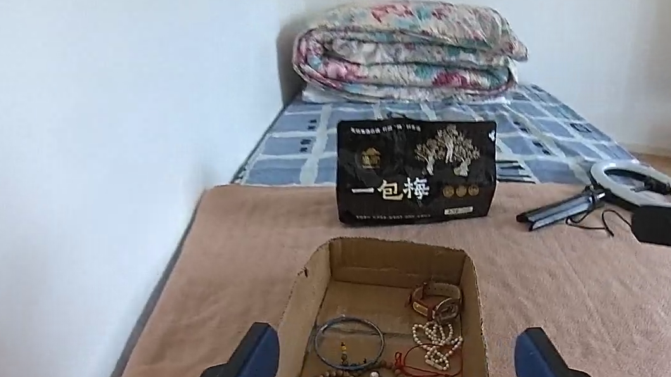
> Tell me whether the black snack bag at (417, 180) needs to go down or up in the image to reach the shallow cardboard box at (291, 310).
down
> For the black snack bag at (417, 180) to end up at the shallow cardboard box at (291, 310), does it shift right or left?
left
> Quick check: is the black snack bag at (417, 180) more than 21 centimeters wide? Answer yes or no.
No
